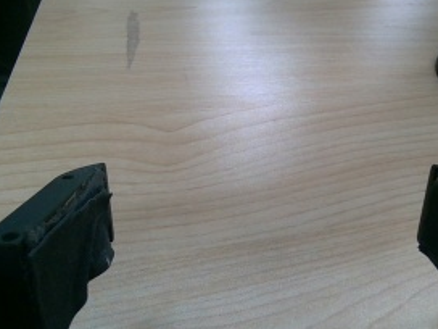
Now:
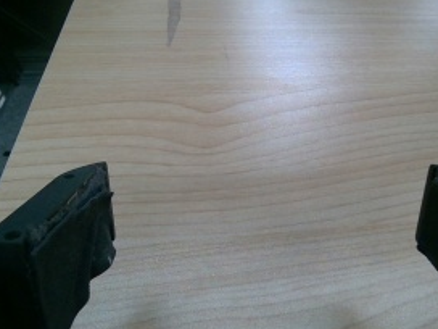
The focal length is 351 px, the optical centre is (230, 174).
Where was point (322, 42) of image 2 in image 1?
[276, 61]
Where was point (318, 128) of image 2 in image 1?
[275, 141]
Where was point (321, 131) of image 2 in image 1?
[278, 144]
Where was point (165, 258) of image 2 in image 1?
[131, 275]
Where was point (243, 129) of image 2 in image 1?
[204, 146]
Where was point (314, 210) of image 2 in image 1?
[275, 219]
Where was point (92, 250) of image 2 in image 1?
on the gripper
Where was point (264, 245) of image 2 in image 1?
[229, 256]
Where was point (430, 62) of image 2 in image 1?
[375, 76]
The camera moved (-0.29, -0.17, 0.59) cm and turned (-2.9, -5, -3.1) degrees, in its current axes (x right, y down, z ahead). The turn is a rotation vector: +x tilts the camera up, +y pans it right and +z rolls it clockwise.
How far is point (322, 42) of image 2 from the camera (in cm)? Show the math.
In image 1: (276, 61)
Lens distortion: small
With the camera's turn undone = (276, 61) rotated by (2.9, 5, 3.1) degrees = (316, 43)
Parallax in x = 316 − 322 = -6 px, too small to triangulate
Depth ≈ 22.4 cm
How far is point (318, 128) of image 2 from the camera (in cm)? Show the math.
In image 1: (275, 141)
Lens distortion: small
With the camera's turn undone = (275, 141) rotated by (2.9, 5, 3.1) degrees = (309, 126)
Parallax in x = 309 − 318 = -9 px, too small to triangulate
Depth ≈ 17.1 cm
